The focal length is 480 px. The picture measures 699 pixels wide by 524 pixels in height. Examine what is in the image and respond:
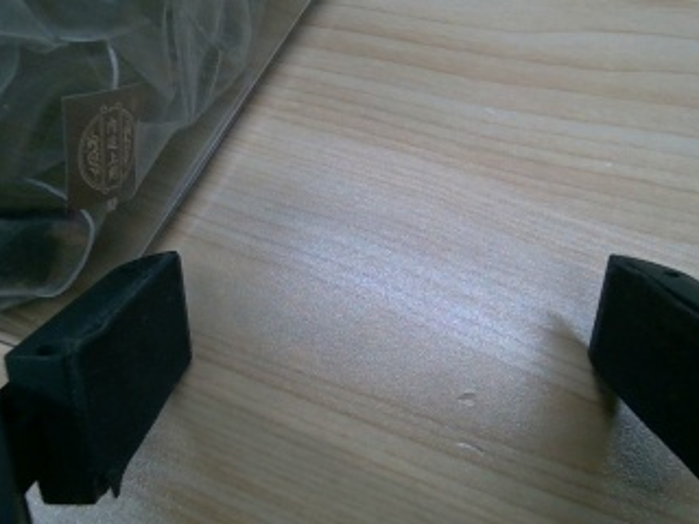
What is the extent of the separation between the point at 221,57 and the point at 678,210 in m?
0.117

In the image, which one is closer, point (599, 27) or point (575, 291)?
point (575, 291)

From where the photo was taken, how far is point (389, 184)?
4.63 inches

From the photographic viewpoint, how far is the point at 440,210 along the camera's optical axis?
114mm

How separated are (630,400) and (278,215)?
0.081 metres

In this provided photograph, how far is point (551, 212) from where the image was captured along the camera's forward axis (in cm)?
11.4

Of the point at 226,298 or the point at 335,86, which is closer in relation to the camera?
the point at 226,298

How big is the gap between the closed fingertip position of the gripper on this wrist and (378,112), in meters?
0.049

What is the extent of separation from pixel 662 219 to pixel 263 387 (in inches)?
3.95

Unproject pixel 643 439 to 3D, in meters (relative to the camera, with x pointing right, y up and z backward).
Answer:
(0.057, -0.035, -0.092)

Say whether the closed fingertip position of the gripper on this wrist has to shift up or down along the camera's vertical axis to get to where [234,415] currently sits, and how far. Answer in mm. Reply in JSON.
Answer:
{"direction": "down", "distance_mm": 24}

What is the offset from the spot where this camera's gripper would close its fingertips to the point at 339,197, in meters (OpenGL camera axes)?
(-0.011, 0.022, -0.004)

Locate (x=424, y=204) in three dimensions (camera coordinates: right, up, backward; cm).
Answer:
(1.8, 1.4, -11.5)

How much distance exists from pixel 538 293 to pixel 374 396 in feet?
0.140

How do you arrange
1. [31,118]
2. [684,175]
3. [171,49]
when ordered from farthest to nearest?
1. [684,175]
2. [171,49]
3. [31,118]

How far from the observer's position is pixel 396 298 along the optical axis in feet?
0.344

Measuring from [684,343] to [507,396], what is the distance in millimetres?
35

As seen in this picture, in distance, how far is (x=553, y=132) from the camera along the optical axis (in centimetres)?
12.4

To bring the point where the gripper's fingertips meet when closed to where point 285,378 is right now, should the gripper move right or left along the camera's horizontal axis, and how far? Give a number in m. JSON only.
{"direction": "left", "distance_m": 0.022}

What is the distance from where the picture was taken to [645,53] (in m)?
0.136

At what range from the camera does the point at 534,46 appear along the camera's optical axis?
0.451ft

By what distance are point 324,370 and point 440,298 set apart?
3.0cm

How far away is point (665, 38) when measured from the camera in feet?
0.456

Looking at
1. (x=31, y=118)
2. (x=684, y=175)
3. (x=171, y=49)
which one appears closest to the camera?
(x=31, y=118)

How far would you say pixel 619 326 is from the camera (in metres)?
0.081

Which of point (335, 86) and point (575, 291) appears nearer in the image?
point (575, 291)

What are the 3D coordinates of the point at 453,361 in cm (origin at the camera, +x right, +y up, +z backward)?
(2.2, -2.1, -9.9)
